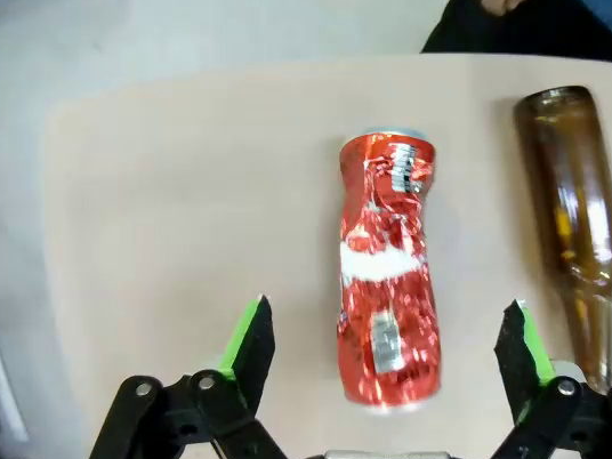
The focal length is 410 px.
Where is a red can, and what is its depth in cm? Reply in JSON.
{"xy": [389, 351], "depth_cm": 18.6}
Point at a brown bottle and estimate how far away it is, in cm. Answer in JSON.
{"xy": [556, 119], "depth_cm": 21.1}
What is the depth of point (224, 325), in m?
0.223
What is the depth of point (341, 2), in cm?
113.9
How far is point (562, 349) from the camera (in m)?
0.253
